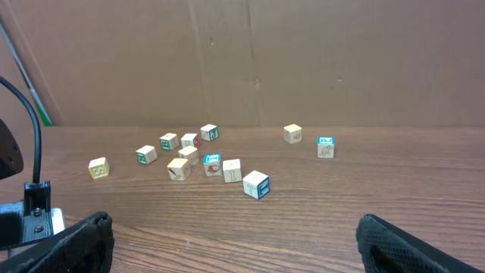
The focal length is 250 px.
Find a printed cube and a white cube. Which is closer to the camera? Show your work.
Printed cube: pixel (256, 179), depth: about 39.0 cm
White cube: pixel (231, 165), depth: about 43.7 cm
Compare the depths: 39.0 < 43.7
Closer: printed cube
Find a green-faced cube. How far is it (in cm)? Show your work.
Pixel: (147, 155)
Edge pixels: (137, 159), (155, 150)
Span in the image = sqrt((155 - 137)^2 + (159 - 150)^2) = 20 px
Real span: about 4.2 cm
Depth = focal length * real span / span in the image = 250 * 4.2 / 20 = 52.5 cm
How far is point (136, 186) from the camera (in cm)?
46.6
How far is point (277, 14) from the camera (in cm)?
52.7
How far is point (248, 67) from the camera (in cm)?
59.8
